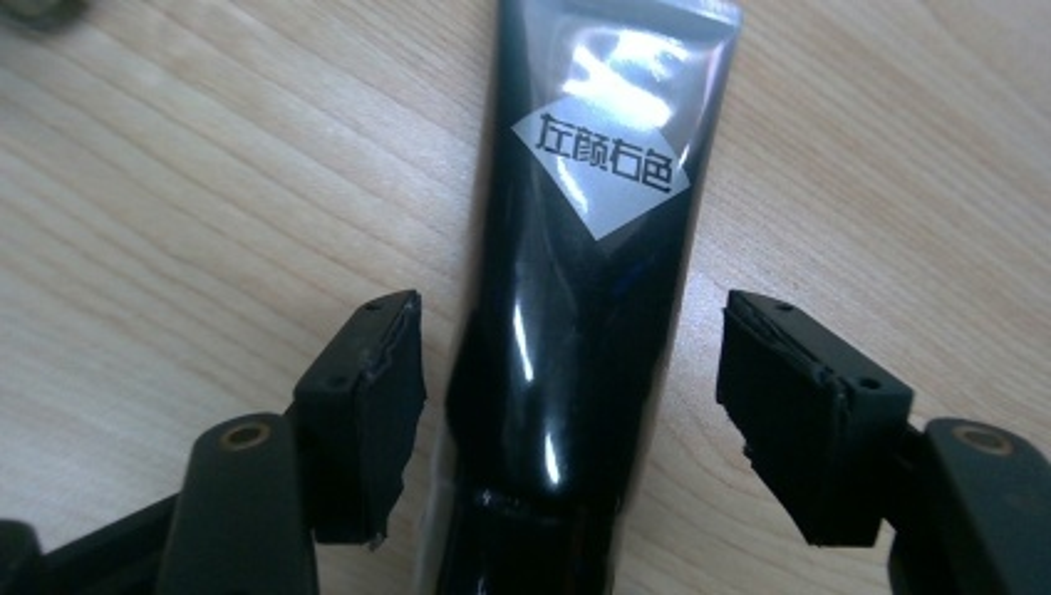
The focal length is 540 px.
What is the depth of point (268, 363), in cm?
12.1
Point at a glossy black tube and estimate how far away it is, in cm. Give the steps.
Position in the image: (583, 298)
Edges: (474, 283), (678, 312)
Apparent size = sqrt((678 - 474)^2 + (312 - 283)^2) = 206 px
True size: about 3.4 cm
Depth = focal length * true size / apparent size = 540 * 3.4 / 206 = 8.9 cm
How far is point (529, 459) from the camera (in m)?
0.08
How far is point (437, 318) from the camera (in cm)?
12.5
